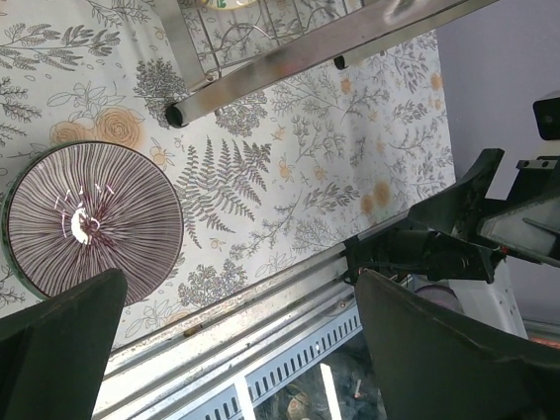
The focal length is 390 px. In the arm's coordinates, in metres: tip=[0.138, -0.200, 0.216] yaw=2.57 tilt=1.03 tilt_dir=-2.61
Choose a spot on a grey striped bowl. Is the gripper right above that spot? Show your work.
Grey striped bowl: pixel (91, 208)
Spot straight below the gripper: (96, 252)
Gap right in the picture ≈ -0.004 m
Gap up in the picture ≈ 0.033 m
Picture right, in the arm's axes = (cos(yaw), sin(yaw)) = (cos(2.57), sin(2.57)) = (-0.841, 0.541)
Picture up, in the arm's axes = (-sin(yaw), cos(yaw)) = (-0.541, -0.841)
Move = gap right × picture right + gap up × picture up = -0.004 × (-0.841, 0.541) + 0.033 × (-0.541, -0.841) = (-0.014, -0.030) m
New position = tip + move = (0.138, -0.200) + (-0.014, -0.030) = (0.124, -0.230) m
Distance to move = √((-0.014)² + (-0.030)²) = 0.033 m
Lined up (within 0.02 m)? 0.033 ≥ 0.02, so no
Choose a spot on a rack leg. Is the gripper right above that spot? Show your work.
Rack leg: pixel (412, 11)
Spot straight below the gripper: (96, 252)
Gap right in the picture ≈ 0.115 m
Gap up in the picture ≈ 0.141 m
Picture right, in the arm's axes = (cos(yaw), sin(yaw)) = (cos(2.57), sin(2.57)) = (-0.841, 0.541)
Picture up, in the arm's axes = (-sin(yaw), cos(yaw)) = (-0.541, -0.841)
Move = gap right × picture right + gap up × picture up = 0.115 × (-0.841, 0.541) + 0.141 × (-0.541, -0.841) = (-0.173, -0.056) m
New position = tip + move = (0.138, -0.200) + (-0.173, -0.056) = (-0.035, -0.256) m
Distance to move = √((-0.173)² + (-0.056)²) = 0.182 m
Lined up (within 0.02 m)? 0.182 ≥ 0.02, so no
